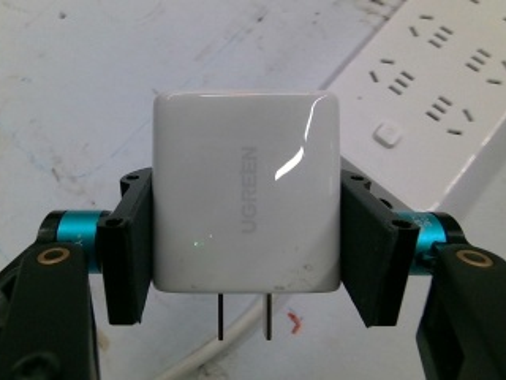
the white UGREEN charger width (cm) ... 5
camera depth of the white UGREEN charger (cm) ... 9
